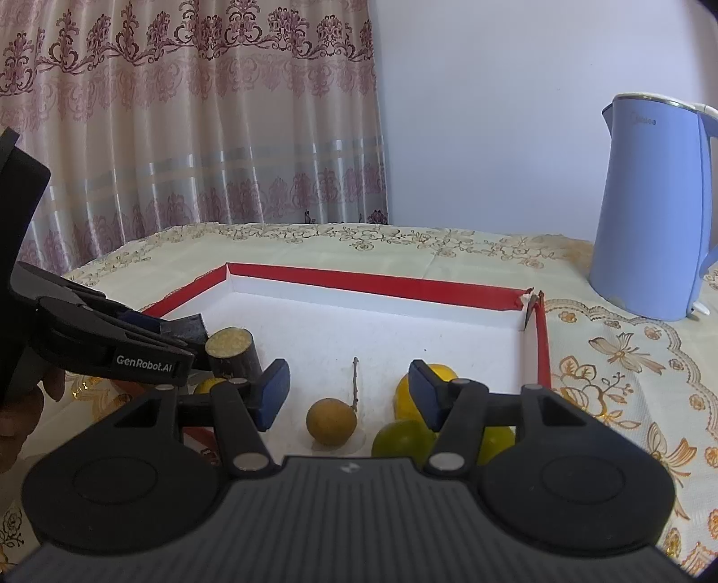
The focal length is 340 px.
Straight-line distance, the small brown longan located at 331,422 to the loose twig located at 354,379? (Unit: millimetres)

59

Determine whether the small brown longan is narrower than 10 mm.

Nope

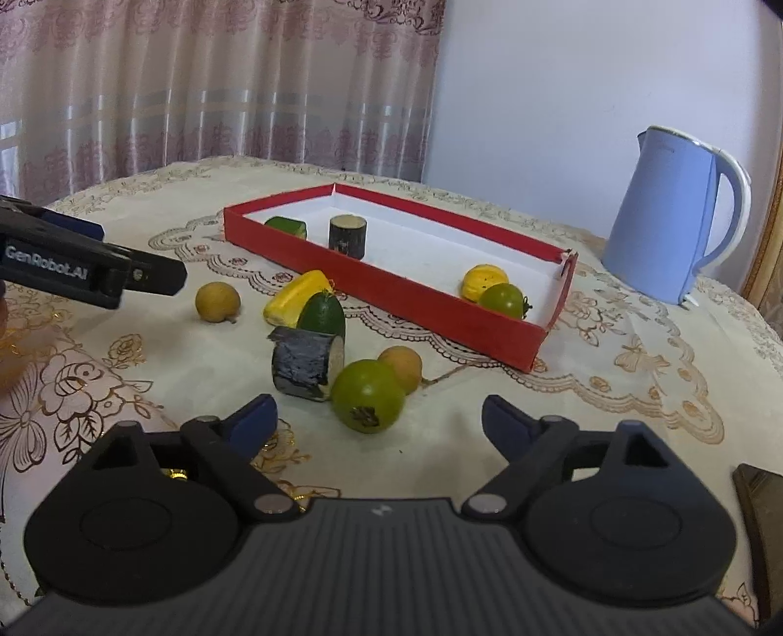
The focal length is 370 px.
Straight-line distance, the brown round fruit located at 218,302 to the blue kettle located at 677,215? (Unit: millimetres)

522

Determine whether the green round fruit located at 367,397 is narrower than 50 mm.

Yep

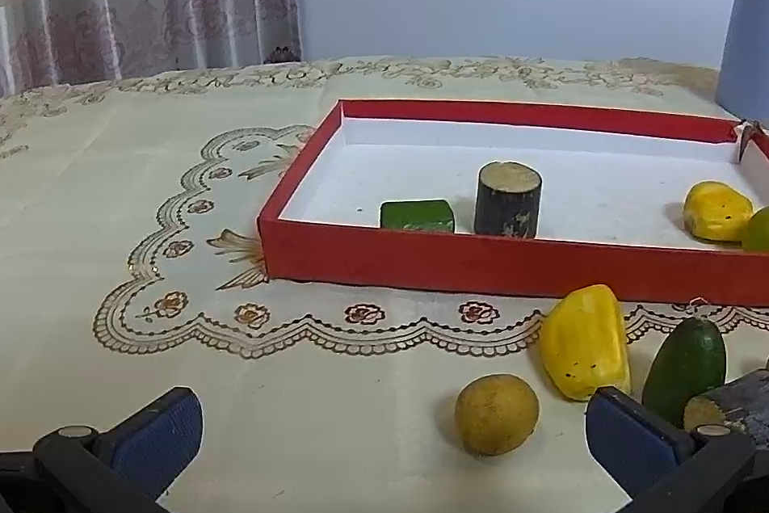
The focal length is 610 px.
Straight-line distance, the dark cylinder located at 506,199 to the brown round fruit located at 497,414? (Unit: millimetres)

137

Determine whether the brown round fruit located at 497,414 is narrower than 10 mm.

Nope

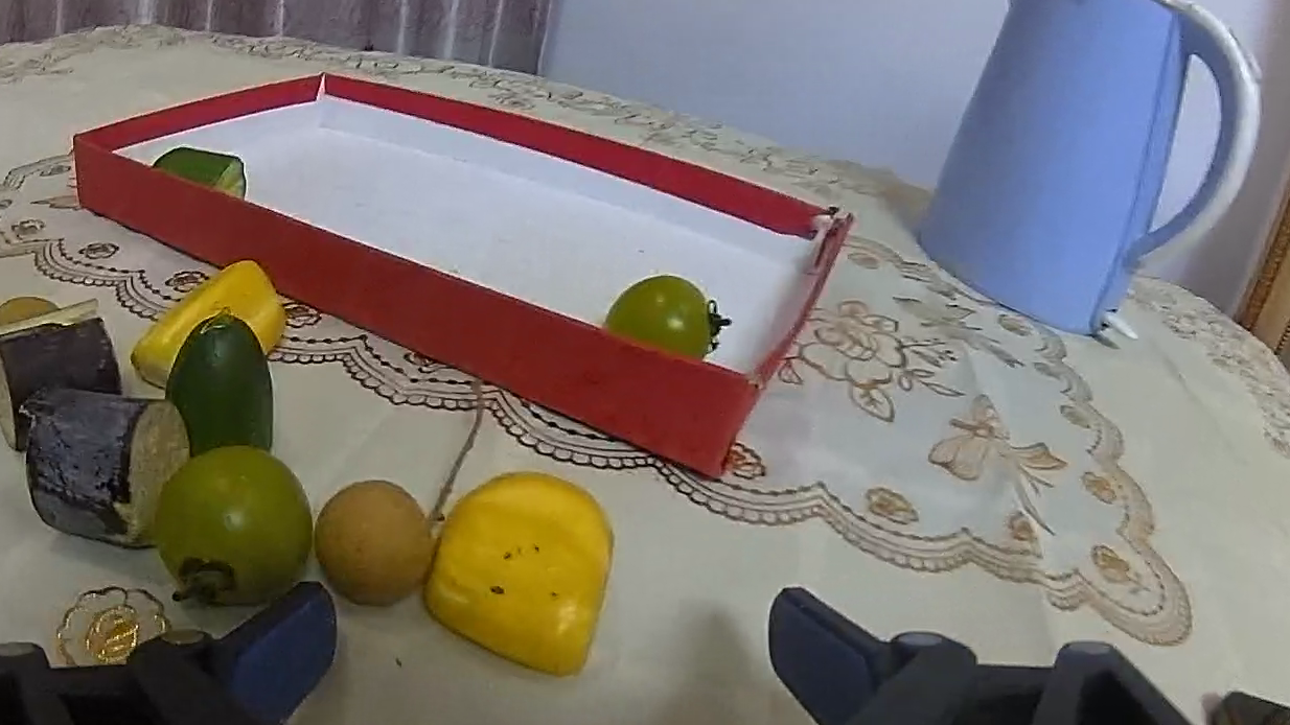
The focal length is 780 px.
Straight-line distance, the small tan round fruit located at 373,544 to the yellow pepper chunk located at 520,569? (Unit: millimetres)

31

Determine whether the yellow pepper chunk is narrower than 20 mm.

Nope

